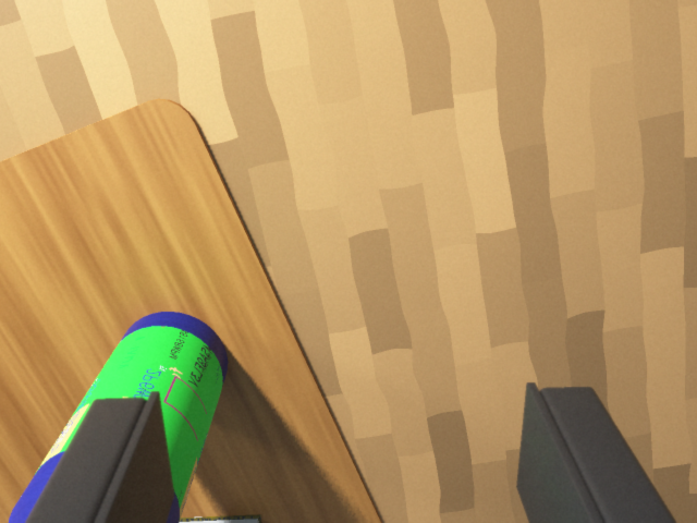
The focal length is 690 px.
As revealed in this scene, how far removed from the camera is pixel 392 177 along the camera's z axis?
0.997 ft

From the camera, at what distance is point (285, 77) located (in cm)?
28.8

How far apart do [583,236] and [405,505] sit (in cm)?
17.2

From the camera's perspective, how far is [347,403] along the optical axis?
0.349 metres

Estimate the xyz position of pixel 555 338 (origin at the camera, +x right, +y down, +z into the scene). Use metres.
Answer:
(0.100, 0.037, 0.334)

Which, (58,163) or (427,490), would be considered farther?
(427,490)

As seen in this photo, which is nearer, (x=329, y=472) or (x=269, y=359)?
(x=269, y=359)

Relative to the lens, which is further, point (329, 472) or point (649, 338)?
point (329, 472)

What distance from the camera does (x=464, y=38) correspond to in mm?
281

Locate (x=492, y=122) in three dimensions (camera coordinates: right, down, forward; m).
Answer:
(0.061, -0.059, 0.294)

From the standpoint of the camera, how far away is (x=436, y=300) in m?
0.327

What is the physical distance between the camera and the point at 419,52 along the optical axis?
284mm

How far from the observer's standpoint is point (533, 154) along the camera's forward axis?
0.300 metres

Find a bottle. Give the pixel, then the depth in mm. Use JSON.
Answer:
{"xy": [141, 368], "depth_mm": 279}

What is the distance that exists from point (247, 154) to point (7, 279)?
13.0 centimetres

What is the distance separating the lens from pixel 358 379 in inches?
13.54

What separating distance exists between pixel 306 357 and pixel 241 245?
67 mm

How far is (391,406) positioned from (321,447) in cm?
4.2
